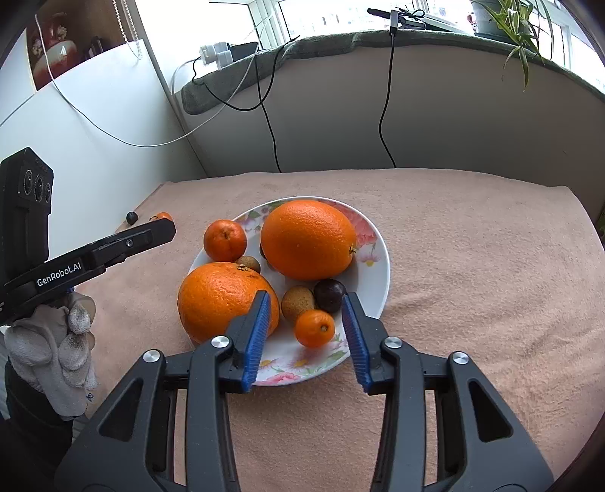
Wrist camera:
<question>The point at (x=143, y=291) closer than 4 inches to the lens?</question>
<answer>No</answer>
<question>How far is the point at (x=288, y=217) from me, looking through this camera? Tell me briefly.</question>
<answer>Somewhere near 6.5 inches.</answer>
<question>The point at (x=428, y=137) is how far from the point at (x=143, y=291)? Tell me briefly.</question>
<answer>Straight line: 20.1 inches.</answer>
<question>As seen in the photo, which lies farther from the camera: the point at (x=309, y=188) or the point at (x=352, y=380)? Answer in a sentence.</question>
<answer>My answer is the point at (x=309, y=188).</answer>
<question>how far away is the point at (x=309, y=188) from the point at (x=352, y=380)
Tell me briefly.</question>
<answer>Roughly 9.2 inches.</answer>
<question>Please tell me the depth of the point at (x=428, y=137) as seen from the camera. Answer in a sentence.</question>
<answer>The depth is 13.5 inches.</answer>
